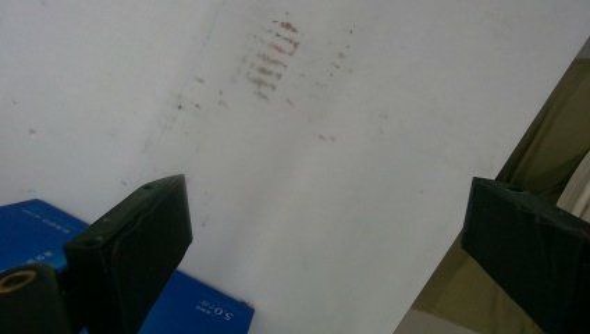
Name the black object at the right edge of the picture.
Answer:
A gripper finger
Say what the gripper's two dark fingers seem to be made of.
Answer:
Black plastic or rubber
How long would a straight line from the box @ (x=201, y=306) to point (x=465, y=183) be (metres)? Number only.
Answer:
0.272
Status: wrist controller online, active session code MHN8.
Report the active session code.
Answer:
MHN8
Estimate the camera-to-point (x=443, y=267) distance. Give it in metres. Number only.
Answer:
0.390
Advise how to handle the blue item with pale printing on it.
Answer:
Grip it gently by its edges so that it doesn't get crushed or bent.
